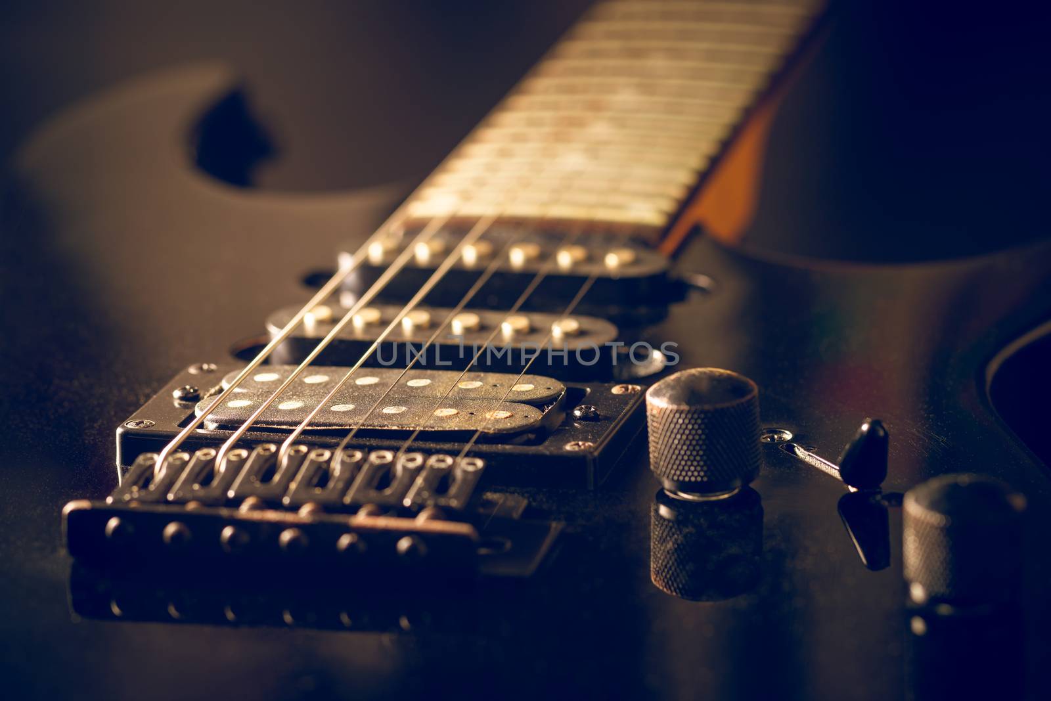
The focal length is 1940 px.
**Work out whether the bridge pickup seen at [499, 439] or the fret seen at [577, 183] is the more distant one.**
The fret

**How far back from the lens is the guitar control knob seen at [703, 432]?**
About 0.284 meters

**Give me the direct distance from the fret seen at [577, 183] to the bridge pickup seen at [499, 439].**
About 0.146 meters

